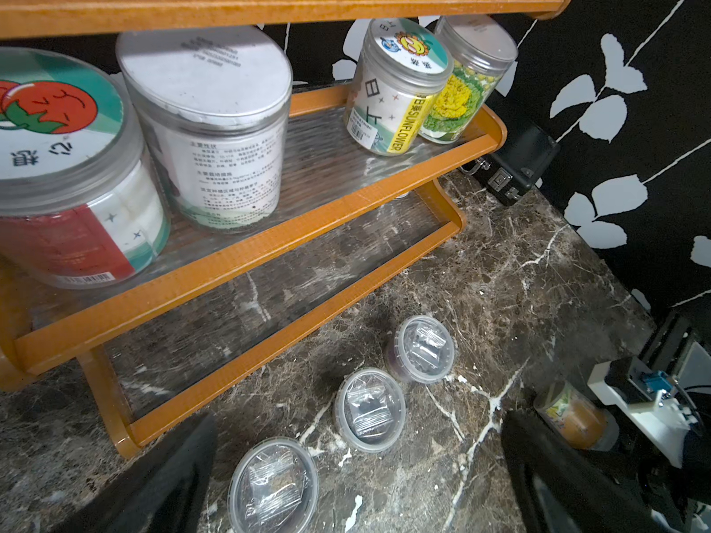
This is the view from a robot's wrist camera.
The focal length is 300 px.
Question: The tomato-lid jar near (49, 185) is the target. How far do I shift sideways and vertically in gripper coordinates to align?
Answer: Left 12.5 centimeters, up 5.8 centimeters.

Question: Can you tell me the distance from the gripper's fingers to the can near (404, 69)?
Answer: Roughly 24.8 centimeters.

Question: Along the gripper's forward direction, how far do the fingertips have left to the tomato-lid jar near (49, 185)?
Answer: Roughly 5.7 centimeters.

